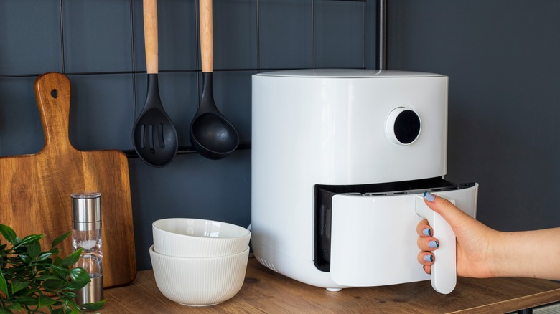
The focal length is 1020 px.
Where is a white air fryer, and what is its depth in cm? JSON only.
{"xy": [350, 176], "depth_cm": 140.9}
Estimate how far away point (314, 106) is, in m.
1.412
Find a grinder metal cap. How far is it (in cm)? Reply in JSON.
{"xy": [86, 211], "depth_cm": 139.3}
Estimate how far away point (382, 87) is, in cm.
140.3
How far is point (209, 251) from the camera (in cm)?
138.6
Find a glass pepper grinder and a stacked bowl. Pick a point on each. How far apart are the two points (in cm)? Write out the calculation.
Glass pepper grinder: at (88, 244), depth ≈ 140.8 cm
Stacked bowl: at (199, 259), depth ≈ 138.0 cm
Difference across the image ≈ 15.6 cm
Depth difference = 140.8 - 138.0 = 2.8 cm
Straight-line distance = √(difference across the image² + depth difference²) = √(15.6² + 2.8²) = 15.8 cm
